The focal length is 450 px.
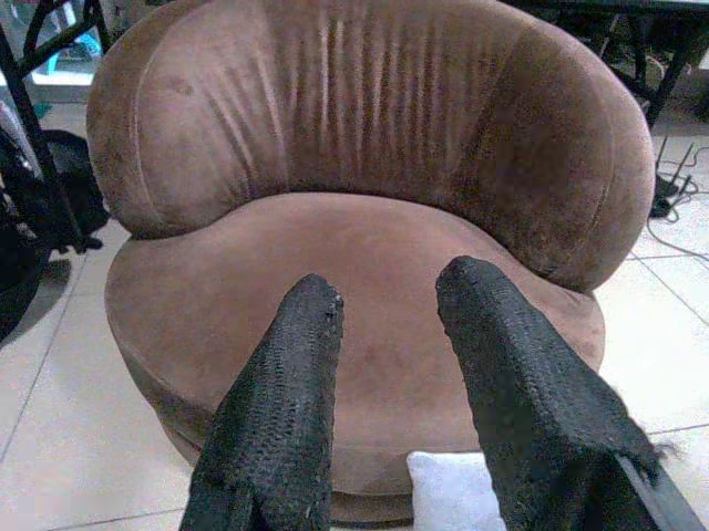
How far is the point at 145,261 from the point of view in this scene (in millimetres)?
698

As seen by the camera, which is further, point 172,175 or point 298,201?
point 298,201

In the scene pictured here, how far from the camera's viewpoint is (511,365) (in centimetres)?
6.7

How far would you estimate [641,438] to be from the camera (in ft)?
0.198

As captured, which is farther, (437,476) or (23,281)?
(23,281)

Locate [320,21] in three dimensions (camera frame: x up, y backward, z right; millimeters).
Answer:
(431, -796, -66)

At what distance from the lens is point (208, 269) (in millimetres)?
665

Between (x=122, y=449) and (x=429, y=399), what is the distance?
25.03 inches

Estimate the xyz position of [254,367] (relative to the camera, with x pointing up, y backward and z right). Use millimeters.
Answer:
(-16, -69, -16)

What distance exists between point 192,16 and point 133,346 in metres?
0.524

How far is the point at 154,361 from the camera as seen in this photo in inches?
22.66

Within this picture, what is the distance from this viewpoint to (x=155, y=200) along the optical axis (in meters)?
0.694

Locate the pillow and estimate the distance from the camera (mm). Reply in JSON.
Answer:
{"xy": [450, 491], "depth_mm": 513}

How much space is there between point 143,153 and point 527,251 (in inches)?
24.67

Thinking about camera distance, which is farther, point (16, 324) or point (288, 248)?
point (16, 324)

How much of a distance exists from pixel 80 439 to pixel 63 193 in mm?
636

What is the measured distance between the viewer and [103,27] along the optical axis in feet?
4.593

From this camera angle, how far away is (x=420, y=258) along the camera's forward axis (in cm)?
72.5
